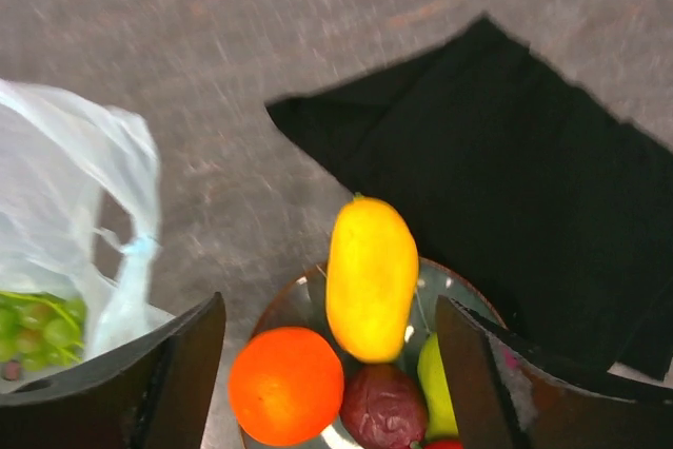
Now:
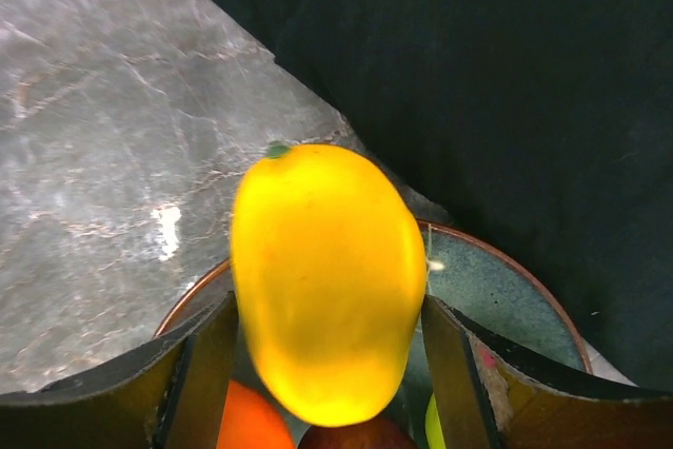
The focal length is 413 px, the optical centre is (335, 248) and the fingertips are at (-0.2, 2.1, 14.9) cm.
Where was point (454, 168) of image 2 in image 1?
[427, 229]
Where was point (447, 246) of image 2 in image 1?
[427, 270]
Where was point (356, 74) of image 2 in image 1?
[377, 184]
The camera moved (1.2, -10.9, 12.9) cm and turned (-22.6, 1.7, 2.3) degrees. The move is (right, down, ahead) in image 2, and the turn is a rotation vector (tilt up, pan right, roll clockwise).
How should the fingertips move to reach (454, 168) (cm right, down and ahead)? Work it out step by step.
In image 1: (427, 229)
Lens distortion: small
With the camera's turn undone = (427, 229) rotated by (22.6, -1.7, -2.3) degrees = (419, 50)
Shift in y = 50 - 168 = -118 px
Pixels from centre = 50 - 248 = -198 px
Depth = (focal length * move down - pixels from centre * move ahead) / shift = (413 * (-10.9) - (-198) * 12.9) / (-118) = (-4501.7 - (-2554.2)) / (-118) = -1947.5 / (-118) = 16.5 cm
Right of the camera = (x - centre x) * depth / focal length = (454 - 335) * 16.5 / 413 = 4.8 cm
Down from the camera = (y - centre y) * depth / focal length = (168 - 248) * 16.5 / 413 = -3.2 cm
From the fingertips = (right, down, depth) - fingertips = (4.8, -3.2, 16.5) - (-0.2, 2.1, 14.9) = (5.0, -5.3, 1.6) cm
If I closed now, would that point be between the fingertips? no
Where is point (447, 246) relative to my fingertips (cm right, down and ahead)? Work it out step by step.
In image 1: (427, 270)
Lens distortion: small
With the camera's turn undone = (427, 270) rotated by (22.6, -1.7, -2.3) degrees = (417, 98)
Shift in y = 98 - 246 = -148 px
Pixels from centre = 98 - 248 = -150 px
Depth = (focal length * move down - pixels from centre * move ahead) / shift = (413 * (-10.9) - (-150) * 12.9) / (-148) = (-4501.7 - (-1935)) / (-148) = -2566.7 / (-148) = 17.3 cm
Right of the camera = (x - centre x) * depth / focal length = (447 - 335) * 17.3 / 413 = 4.7 cm
Down from the camera = (y - centre y) * depth / focal length = (246 - 248) * 17.3 / 413 = -0.1 cm
From the fingertips = (right, down, depth) - fingertips = (4.7, -0.1, 17.3) - (-0.2, 2.1, 14.9) = (4.9, -2.2, 2.4) cm
If I closed now, would that point be between the fingertips? no
